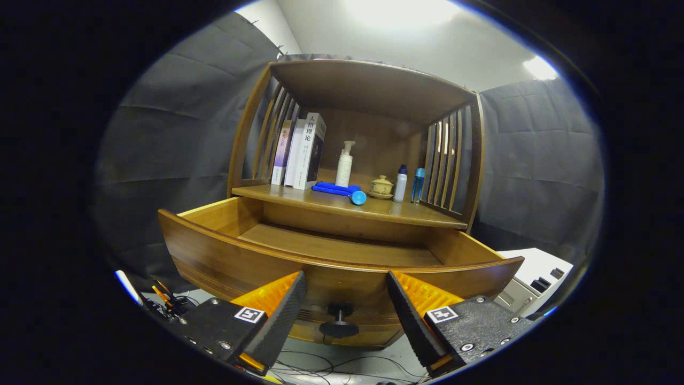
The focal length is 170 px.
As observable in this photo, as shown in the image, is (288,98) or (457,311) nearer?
(457,311)

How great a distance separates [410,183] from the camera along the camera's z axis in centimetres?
66.3

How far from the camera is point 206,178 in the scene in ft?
2.350

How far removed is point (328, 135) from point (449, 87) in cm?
48.1

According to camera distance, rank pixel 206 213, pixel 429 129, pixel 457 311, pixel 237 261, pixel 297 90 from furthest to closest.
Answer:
1. pixel 429 129
2. pixel 297 90
3. pixel 206 213
4. pixel 237 261
5. pixel 457 311

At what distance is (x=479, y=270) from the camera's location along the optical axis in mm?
137

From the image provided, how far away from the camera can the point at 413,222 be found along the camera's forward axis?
0.319 m

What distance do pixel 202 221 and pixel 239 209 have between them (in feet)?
0.401

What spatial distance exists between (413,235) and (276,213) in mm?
402

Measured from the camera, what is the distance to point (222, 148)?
77.7 cm

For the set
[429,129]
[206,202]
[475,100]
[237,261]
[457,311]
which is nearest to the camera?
[457,311]

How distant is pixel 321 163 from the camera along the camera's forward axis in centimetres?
65.8

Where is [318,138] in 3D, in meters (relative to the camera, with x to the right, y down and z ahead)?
(-0.091, -0.231, 0.539)

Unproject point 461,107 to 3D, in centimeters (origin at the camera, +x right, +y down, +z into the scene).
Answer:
(34.2, -31.5, 36.4)

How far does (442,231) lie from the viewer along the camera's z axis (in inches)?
15.30

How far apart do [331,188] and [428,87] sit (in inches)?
17.29

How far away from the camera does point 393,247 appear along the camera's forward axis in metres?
0.439

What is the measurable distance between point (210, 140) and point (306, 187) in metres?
0.727

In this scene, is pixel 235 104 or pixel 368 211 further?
pixel 235 104

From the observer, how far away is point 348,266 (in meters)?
0.140

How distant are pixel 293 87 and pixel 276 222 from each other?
49.0 centimetres

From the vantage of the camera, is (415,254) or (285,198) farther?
(415,254)

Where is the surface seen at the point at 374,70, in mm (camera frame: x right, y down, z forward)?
(67, -351, 299)
